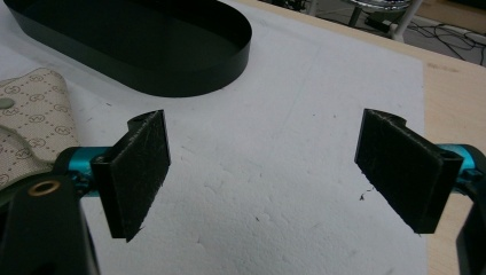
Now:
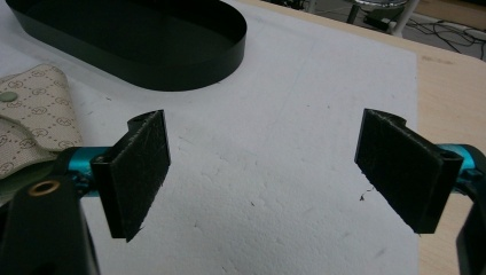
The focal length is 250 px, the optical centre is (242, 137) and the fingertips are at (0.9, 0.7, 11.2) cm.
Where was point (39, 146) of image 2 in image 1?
[36, 158]
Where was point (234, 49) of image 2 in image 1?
[239, 55]
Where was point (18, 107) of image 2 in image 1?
[15, 114]
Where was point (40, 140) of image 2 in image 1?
[37, 151]
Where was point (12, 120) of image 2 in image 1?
[8, 129]
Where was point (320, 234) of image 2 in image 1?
[327, 251]
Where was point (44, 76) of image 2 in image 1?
[42, 80]
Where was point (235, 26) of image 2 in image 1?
[240, 30]
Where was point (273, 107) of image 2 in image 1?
[278, 115]
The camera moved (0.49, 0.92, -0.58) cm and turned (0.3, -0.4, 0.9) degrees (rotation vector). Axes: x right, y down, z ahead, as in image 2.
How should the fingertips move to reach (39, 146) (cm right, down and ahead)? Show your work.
Same point in image 1: (36, 158)
Lens distortion: small
Without the rotation = (36, 158) rotated by (-0.3, 0.4, -0.9) degrees = (39, 162)
Shift in y = 162 − 146 = 16 px
Pixels from centre = 162 − 137 = 25 px
Depth = (focal length × move down − pixels from centre × move ahead) / shift = (250 × 0.92 − 25 × (-0.58)) / 16 = (230 − (-14.5)) / 16 = 244.5 / 16 = 15.3 cm
Right of the camera ≈ -12.6 cm
Down from the camera ≈ 0.6 cm
Offset = (right, down, depth) − fingertips = (-12.6, 0.6, 15.3) − (0.9, 0.7, 11.2) = (-13.5, -0.1, 4.1) cm
Between the fingers? no
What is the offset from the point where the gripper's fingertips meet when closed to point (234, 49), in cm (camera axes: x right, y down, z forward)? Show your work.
Same point in image 1: (239, 55)
Lens distortion: small
Without the rotation = (239, 55) rotated by (-0.3, 0.4, -0.9) degrees = (239, 56)
Shift in y = 56 − 49 = 7 px, too small to triangulate
Depth by eye ≈ 24.5 cm
Right of the camera = (x − centre x) × depth / focal length = (234 − 242) × 24.5 / 250 = -0.8 cm
Down from the camera = (y − centre y) × depth / focal length = (49 − 137) × 24.5 / 250 = -8.6 cm
Offset = (right, down, depth) − fingertips = (-0.8, -8.6, 24.5) − (0.9, 0.7, 11.2) = (-1.7, -9.3, 13.3) cm
Between the fingers? no
